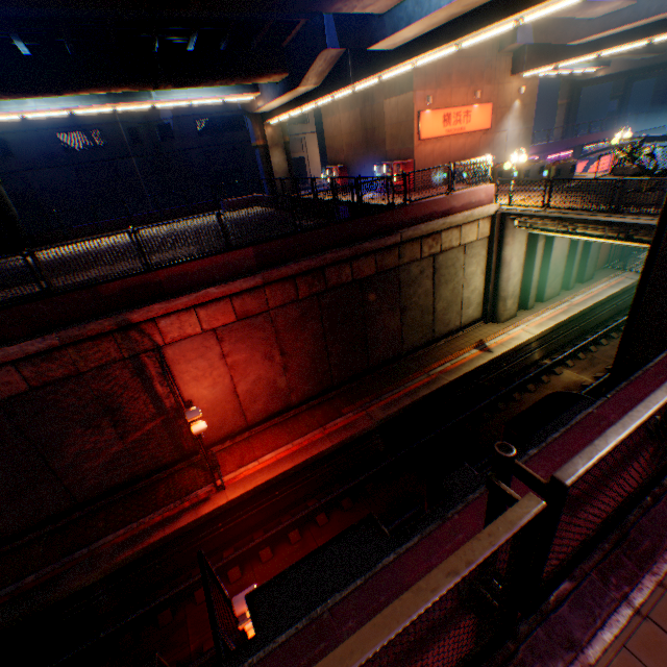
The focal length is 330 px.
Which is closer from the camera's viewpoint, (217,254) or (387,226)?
(217,254)

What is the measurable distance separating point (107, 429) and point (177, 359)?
318 cm

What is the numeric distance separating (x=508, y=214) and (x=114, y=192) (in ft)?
123

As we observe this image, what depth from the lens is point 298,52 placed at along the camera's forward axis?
18312 mm

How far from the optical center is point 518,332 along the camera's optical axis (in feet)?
57.3

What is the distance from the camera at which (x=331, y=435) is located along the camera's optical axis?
12992 millimetres

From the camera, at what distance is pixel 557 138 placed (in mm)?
49594

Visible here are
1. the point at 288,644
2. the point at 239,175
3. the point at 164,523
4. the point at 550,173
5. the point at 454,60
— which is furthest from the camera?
the point at 239,175

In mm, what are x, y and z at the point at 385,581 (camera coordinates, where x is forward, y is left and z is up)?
(2234, -346, -1658)

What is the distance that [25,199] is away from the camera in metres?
31.6

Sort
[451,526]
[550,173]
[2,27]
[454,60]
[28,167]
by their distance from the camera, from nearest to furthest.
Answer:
1. [451,526]
2. [2,27]
3. [550,173]
4. [454,60]
5. [28,167]

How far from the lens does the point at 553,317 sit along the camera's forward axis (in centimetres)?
1833

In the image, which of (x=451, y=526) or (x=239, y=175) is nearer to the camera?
(x=451, y=526)

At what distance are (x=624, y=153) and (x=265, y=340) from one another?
21078 mm

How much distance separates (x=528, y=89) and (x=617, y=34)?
23.0 feet

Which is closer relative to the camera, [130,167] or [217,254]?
[217,254]

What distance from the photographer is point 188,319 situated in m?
10.9

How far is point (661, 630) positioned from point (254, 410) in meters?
12.4

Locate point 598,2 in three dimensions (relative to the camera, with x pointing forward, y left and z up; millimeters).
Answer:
(15500, -12327, 15379)

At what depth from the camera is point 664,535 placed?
312 centimetres

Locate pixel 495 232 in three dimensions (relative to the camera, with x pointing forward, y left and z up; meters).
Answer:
(16.33, -7.93, 4.92)

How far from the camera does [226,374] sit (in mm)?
12352

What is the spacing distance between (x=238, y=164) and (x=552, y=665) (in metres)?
45.3
